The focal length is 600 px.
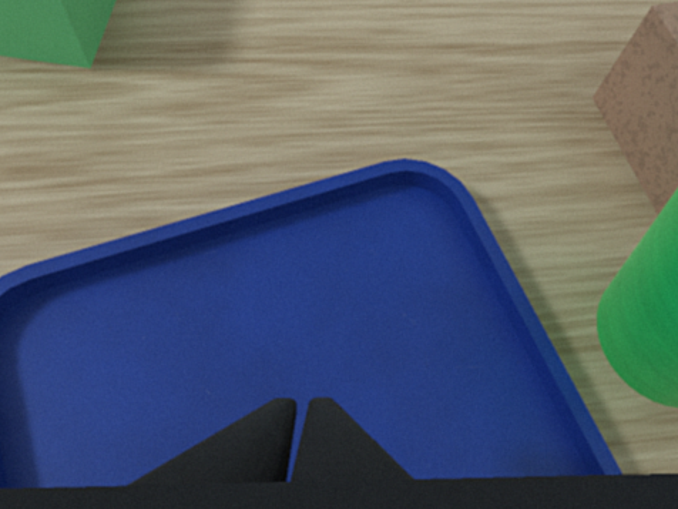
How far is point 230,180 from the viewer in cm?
23.7

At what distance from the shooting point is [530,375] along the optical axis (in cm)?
20.6

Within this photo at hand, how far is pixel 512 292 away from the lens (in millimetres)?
208

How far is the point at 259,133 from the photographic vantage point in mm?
247

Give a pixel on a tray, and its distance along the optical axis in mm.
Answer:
(264, 324), 208 mm

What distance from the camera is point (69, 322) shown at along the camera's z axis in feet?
0.67

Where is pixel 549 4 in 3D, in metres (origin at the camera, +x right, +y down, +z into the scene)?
(0.102, -0.121, 0.291)

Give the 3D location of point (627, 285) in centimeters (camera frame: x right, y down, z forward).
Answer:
(9.3, 1.0, 19.0)

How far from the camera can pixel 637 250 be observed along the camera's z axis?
0.19m

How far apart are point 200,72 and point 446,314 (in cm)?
14.6

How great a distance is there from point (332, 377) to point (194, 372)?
1.80 inches

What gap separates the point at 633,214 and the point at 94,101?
8.80 inches

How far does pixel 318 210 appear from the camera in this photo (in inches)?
9.04

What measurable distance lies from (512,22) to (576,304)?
0.14 meters

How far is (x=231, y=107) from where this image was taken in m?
0.25
